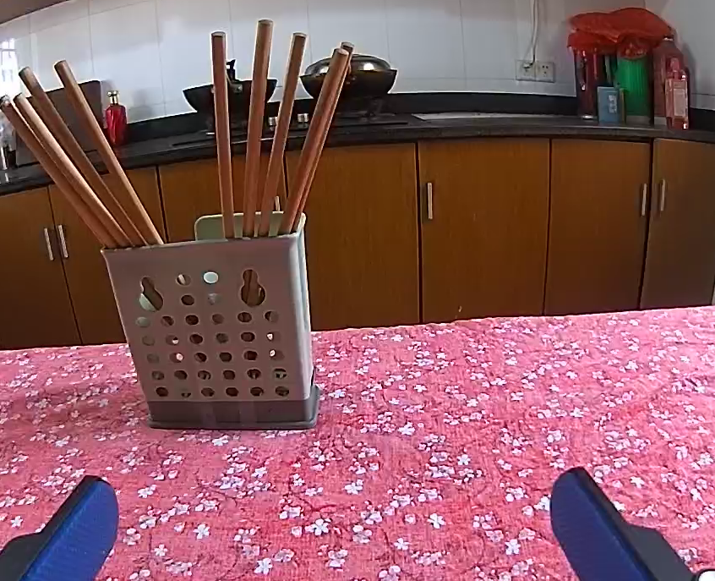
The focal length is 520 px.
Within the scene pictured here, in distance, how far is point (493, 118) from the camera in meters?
1.65

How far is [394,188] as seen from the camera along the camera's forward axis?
57.64 inches

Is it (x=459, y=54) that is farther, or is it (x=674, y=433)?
(x=459, y=54)

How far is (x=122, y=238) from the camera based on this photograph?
0.30m

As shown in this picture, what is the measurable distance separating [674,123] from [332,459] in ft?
5.81

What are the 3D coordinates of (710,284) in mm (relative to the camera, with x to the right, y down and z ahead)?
(1315, -46, 1624)

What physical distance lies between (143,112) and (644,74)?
1.93 m

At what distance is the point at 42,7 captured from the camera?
1635mm

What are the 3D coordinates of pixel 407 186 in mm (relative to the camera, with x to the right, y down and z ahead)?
(144, -296, 1464)

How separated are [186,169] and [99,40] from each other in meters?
0.92

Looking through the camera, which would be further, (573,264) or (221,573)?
(573,264)

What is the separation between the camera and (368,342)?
18.72 inches

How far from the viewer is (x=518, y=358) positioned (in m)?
0.44

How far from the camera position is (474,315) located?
1.62 meters

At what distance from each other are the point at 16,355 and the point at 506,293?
140.5cm

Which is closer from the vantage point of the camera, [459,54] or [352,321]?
[352,321]

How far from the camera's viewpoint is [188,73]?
1.82 metres

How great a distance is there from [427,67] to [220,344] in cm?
180.6

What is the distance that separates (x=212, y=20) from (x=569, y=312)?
1666mm

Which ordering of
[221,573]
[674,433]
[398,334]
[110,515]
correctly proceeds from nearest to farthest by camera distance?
1. [110,515]
2. [221,573]
3. [674,433]
4. [398,334]

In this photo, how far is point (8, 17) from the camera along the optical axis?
1611mm

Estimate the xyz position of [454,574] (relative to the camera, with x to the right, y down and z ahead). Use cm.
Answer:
(4.9, 13.8, 22.6)

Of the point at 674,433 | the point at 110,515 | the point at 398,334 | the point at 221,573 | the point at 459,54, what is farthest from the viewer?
the point at 459,54
